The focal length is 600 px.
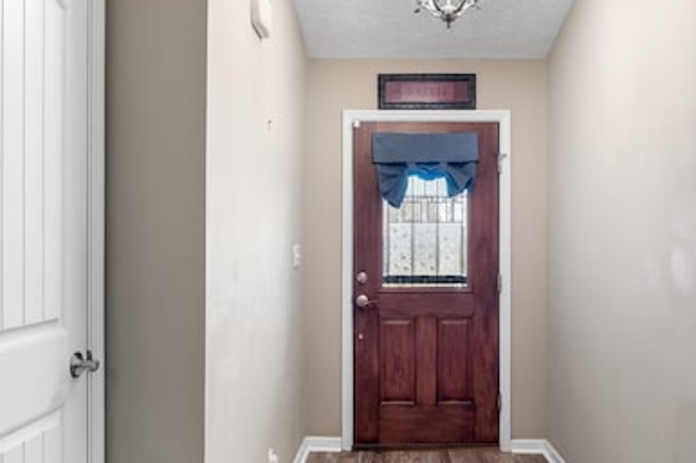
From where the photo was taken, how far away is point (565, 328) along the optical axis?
3270 millimetres

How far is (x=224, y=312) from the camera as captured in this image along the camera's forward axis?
5.95ft

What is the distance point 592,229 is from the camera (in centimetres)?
284

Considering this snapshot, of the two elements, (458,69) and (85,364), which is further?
(458,69)

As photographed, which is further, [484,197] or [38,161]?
[484,197]

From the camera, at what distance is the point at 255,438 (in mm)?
2224

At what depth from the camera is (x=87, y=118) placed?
162cm

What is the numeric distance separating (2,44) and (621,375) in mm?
2354

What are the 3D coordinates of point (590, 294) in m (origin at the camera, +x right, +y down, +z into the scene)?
(1.17, 0.31, 2.85)

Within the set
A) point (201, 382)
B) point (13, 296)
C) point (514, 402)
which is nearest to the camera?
point (13, 296)

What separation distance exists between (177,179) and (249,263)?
60 centimetres

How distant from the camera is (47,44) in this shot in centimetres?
146

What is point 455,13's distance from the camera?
2.50 m

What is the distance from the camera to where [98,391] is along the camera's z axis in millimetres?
1597

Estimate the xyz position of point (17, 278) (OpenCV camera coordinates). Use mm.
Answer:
(-712, 104, 1321)

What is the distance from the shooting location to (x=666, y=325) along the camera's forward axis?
200 cm

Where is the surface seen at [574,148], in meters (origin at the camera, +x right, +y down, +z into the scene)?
(1.19, -0.43, 3.16)

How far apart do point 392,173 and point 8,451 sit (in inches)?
108

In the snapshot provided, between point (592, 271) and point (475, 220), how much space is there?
1.00 meters

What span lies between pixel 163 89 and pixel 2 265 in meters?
0.63

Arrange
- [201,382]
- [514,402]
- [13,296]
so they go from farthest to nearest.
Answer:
[514,402] > [201,382] > [13,296]

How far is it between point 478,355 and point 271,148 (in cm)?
190

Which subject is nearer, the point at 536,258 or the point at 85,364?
the point at 85,364
